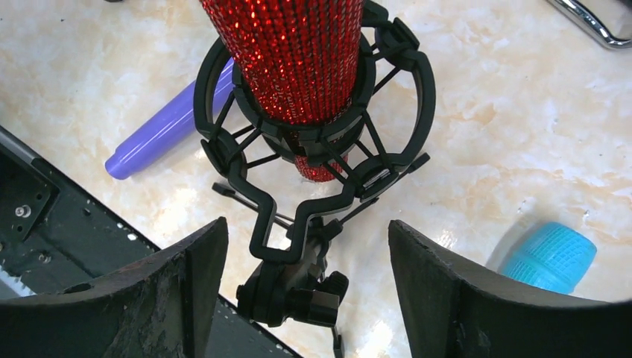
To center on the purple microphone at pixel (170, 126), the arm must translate left.
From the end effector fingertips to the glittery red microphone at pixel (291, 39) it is 9.0 cm.
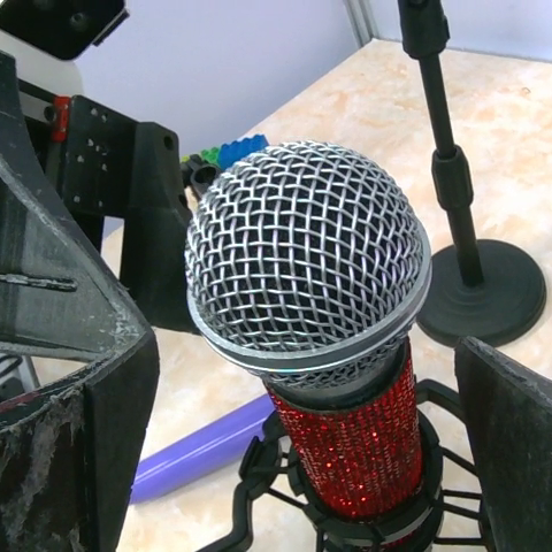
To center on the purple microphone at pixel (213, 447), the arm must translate left.
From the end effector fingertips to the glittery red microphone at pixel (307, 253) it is 6.5 cm.
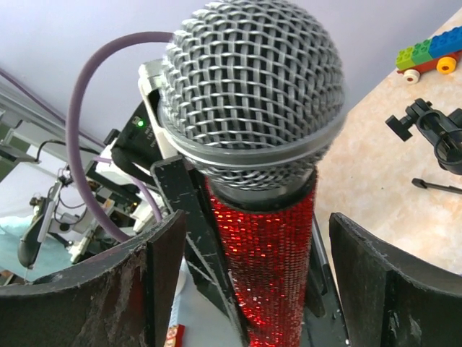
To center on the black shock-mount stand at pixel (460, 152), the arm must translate right.
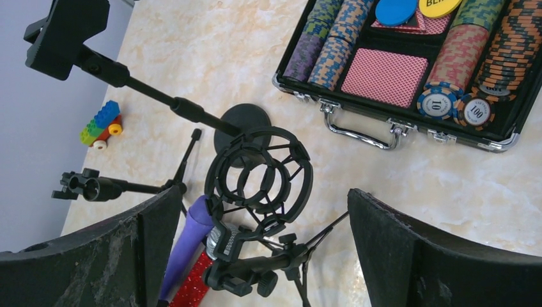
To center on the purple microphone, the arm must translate left.
